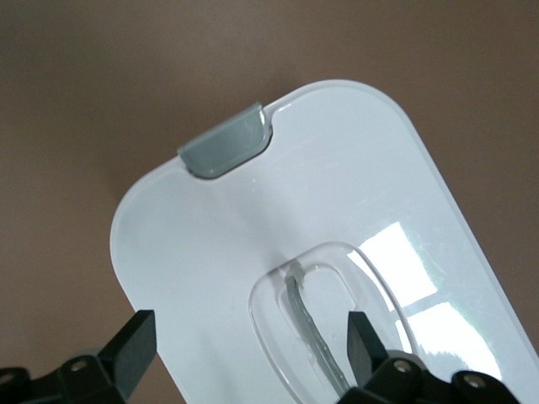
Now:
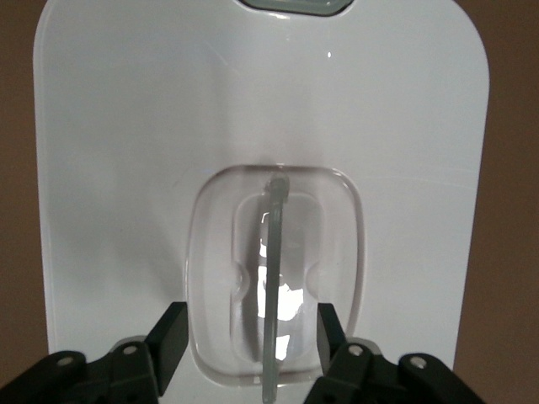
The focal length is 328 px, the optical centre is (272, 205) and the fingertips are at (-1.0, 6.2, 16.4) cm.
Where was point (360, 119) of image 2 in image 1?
[325, 198]
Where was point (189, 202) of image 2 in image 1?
[246, 315]
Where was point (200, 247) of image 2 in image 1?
[272, 340]
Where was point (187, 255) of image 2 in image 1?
[265, 349]
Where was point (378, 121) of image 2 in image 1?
[338, 192]
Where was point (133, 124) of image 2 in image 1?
[187, 287]
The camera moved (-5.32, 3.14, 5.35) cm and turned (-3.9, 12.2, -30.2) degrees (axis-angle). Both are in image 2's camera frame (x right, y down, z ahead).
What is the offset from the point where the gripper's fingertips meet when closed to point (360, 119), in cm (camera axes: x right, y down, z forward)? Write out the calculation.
In image 1: (325, 198)
Lens distortion: small
With the camera's turn undone = (325, 198) rotated by (3.9, -12.2, 30.2) degrees = (260, 186)
Parallax in x = 260 - 360 = -100 px
Pixels from centre = 260 - 272 = -12 px
Depth = (focal length · move right - pixels from centre · move ahead) / parallax = (328 · (-5.32) - (-12) · 5.35) / (-100) = (-1744.96 - (-64.2)) / (-100) = -1680.76 / (-100) = 16.8 cm
Right of the camera = (x - centre x) · depth / focal length = (360 - 272) · 16.8 / 328 = 4.5 cm
Down from the camera = (y - centre y) · depth / focal length = (119 - 205) · 16.8 / 328 = -4.4 cm
Offset = (right, down, depth) - fingertips = (4.5, -4.4, 16.8) - (-1.0, 6.2, 16.4) = (5.5, -10.6, 0.4) cm
Is that point where the fingertips would close? no
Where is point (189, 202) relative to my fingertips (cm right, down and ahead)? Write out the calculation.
In image 1: (246, 315)
Lens distortion: small
With the camera's turn undone = (246, 315) rotated by (3.9, -12.2, 30.2) degrees = (129, 250)
Parallax in x = 129 - 189 = -60 px
Pixels from centre = 129 - 272 = -143 px
Depth = (focal length · move right - pixels from centre · move ahead) / parallax = (328 · (-5.32) - (-143) · 5.35) / (-60) = (-1744.96 - (-765.05)) / (-60) = -979.91 / (-60) = 16.3 cm
Right of the camera = (x - centre x) · depth / focal length = (189 - 272) · 16.3 / 328 = -4.1 cm
Down from the camera = (y - centre y) · depth / focal length = (202 - 205) · 16.3 / 328 = -0.1 cm
Offset = (right, down, depth) - fingertips = (-4.1, -0.1, 16.3) - (-1.0, 6.2, 16.4) = (-3.1, -6.3, -0.1) cm
Is that point where the fingertips would close? no
